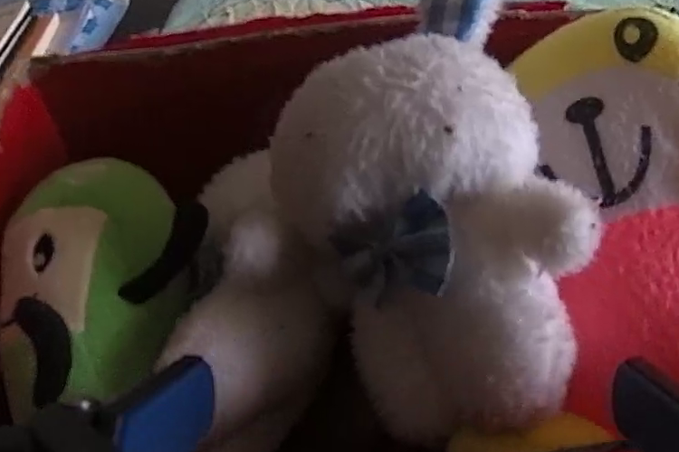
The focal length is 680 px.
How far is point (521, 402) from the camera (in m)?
0.170
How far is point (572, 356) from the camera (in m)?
0.180
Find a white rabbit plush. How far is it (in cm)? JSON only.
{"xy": [406, 145], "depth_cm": 17.4}
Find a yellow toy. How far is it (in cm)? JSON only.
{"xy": [648, 117], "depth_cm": 20.4}
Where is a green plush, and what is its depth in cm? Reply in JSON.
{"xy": [100, 248], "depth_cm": 19.8}
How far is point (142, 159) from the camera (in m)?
0.292
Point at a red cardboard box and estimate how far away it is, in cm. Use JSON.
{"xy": [175, 105], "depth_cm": 27.5}
